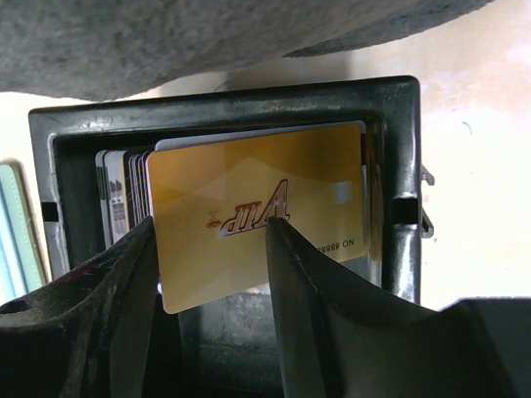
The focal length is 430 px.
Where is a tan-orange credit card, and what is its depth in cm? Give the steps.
Location: (224, 185)
Opposite edges: (156, 233), (362, 203)
Apparent span = √((362 - 156)² + (233 - 203)²) = 208 px
Actual span ≈ 7.0 cm
Depth = focal length · actual span / apparent span = 430 · 7.0 / 208 = 14.5 cm
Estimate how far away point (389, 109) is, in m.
0.133
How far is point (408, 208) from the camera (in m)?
0.140
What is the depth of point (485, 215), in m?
0.178
